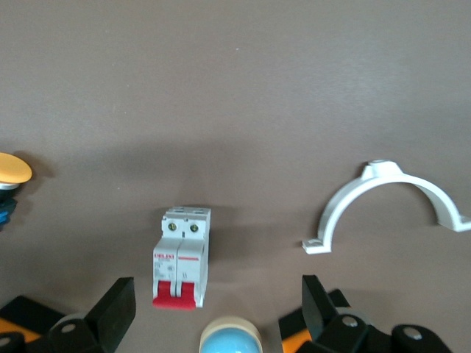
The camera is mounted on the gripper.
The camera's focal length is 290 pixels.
Question: The white clamp seen at <384, 173> within 100 mm of the fingers' ends? True or false?
Answer: false

Question: What is the fingertip distance to the circuit breaker seen at <182, 256>?
Answer: It measures 54 mm.

